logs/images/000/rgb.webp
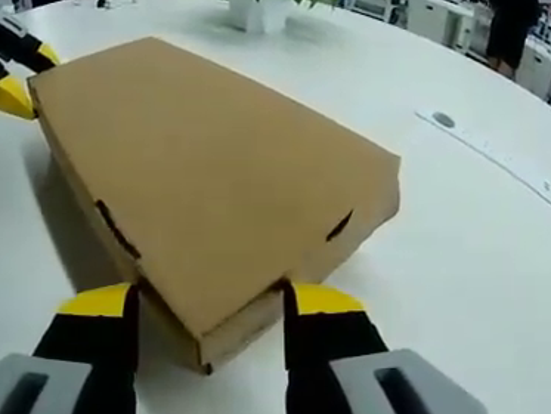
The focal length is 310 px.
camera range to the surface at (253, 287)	4.3 in
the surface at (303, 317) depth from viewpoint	3.7 in
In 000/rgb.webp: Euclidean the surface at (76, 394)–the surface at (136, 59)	10.6 in
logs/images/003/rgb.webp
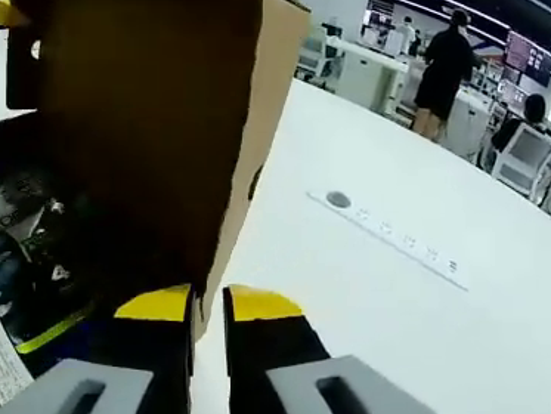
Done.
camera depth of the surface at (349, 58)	110.2 in
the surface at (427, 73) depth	90.1 in
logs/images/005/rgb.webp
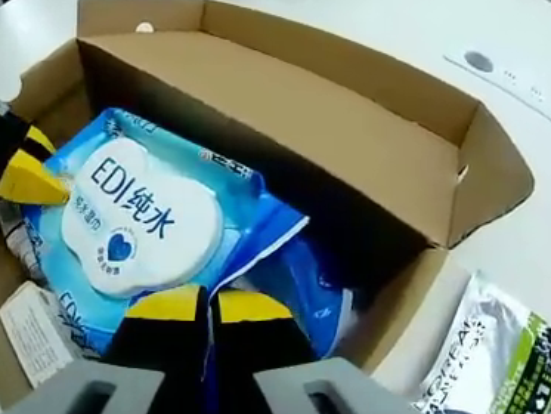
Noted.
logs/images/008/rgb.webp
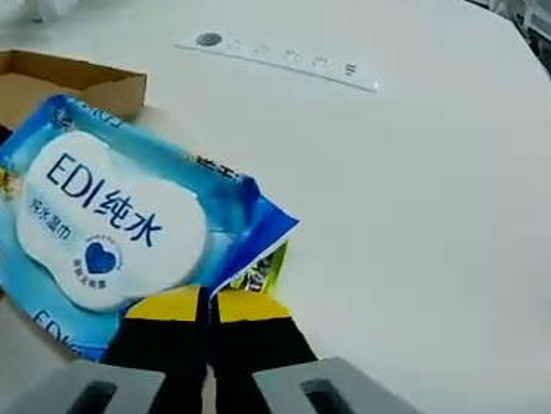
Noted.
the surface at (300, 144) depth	12.1 in
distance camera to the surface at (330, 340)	8.4 in
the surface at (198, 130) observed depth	12.2 in
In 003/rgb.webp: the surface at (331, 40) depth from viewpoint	117.2 in
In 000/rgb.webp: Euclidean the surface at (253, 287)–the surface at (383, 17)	132.6 in
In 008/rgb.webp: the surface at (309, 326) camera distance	8.6 in
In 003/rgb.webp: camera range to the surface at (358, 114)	34.5 in
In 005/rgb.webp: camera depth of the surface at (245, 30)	10.7 in
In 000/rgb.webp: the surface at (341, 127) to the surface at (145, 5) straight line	39.4 in
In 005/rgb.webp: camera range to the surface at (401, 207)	4.3 in
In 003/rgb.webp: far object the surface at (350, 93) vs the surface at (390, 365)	the surface at (350, 93)
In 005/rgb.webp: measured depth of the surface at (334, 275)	5.3 in
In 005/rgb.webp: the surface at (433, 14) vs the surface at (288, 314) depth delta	9.9 in
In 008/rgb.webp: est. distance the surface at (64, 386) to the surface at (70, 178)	4.7 in
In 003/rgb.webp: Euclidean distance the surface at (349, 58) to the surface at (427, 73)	33.7 in
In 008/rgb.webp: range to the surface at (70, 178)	5.3 in
